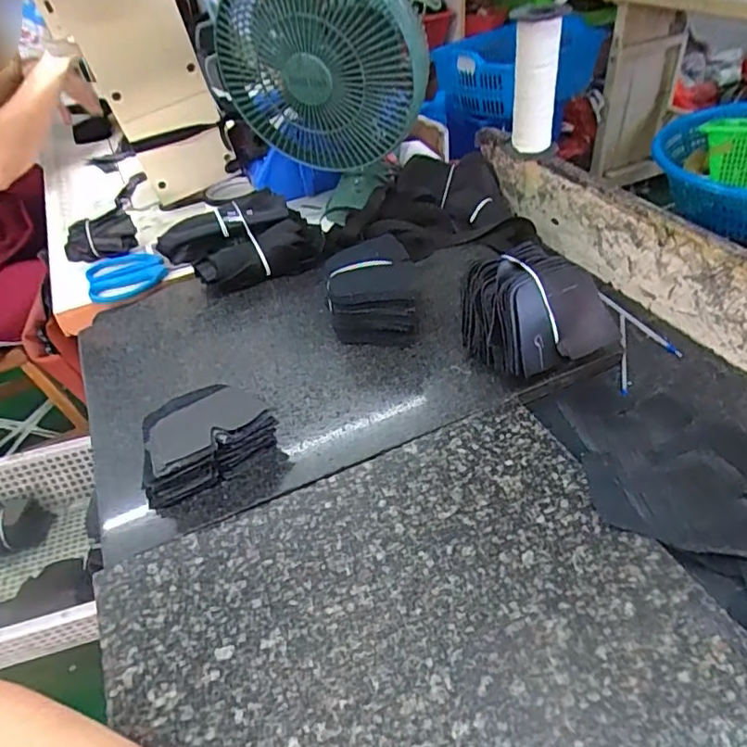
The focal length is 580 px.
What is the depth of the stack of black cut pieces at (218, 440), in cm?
45.5
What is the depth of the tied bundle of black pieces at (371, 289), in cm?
56.7
